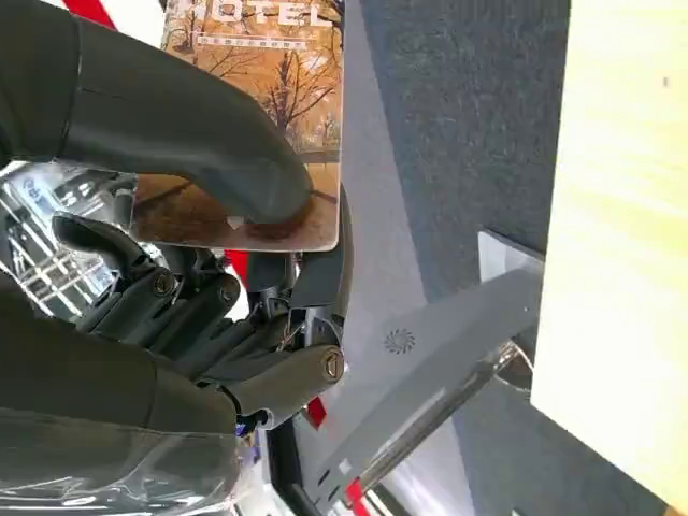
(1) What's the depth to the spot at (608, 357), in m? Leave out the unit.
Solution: 0.356
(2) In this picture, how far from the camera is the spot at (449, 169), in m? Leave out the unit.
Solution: 1.663
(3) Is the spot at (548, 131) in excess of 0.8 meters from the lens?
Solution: yes
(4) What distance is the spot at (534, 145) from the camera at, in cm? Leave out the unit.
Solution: 131.9
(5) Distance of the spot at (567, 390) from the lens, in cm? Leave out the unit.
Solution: 42.5
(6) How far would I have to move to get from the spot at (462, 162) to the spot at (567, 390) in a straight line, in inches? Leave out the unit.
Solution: 49.5
